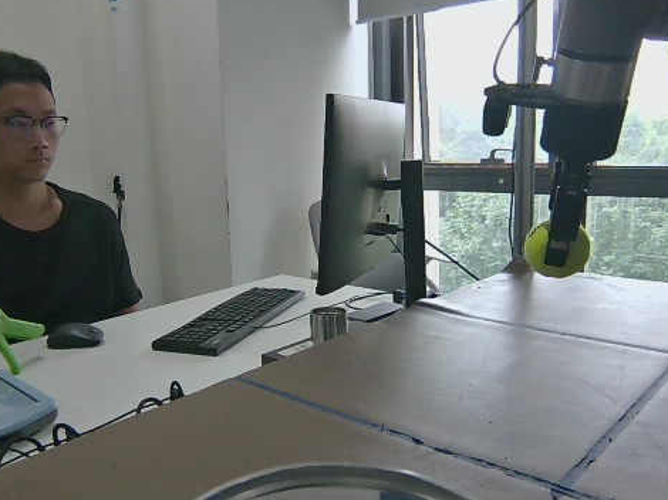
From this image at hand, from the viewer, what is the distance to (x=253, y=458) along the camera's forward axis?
23.71 inches

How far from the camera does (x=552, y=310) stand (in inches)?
42.43

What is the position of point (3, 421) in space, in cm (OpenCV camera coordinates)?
(-44.6, 23.1, 86.8)

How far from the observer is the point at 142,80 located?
2.61 m

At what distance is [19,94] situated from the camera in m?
1.33

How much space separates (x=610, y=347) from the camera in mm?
890

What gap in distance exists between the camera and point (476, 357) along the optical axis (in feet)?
2.83

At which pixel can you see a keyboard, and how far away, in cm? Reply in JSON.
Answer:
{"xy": [228, 318], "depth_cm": 135.9}

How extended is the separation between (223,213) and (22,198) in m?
1.10

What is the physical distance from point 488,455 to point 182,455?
0.28m

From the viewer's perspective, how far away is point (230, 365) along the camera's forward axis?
1138 mm

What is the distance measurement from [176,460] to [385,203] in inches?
32.68

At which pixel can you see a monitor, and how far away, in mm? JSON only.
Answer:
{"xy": [360, 189], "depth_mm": 1168}

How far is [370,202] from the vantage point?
123.1 centimetres

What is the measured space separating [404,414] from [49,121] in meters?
1.07

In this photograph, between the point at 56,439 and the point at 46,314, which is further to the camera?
the point at 46,314

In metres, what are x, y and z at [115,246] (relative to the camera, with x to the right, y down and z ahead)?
(-0.528, -0.009, 1.576)

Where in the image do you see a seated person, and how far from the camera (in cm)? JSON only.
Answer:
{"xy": [14, 253], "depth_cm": 138.5}

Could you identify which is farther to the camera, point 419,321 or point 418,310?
point 418,310

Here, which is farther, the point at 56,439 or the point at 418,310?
the point at 418,310
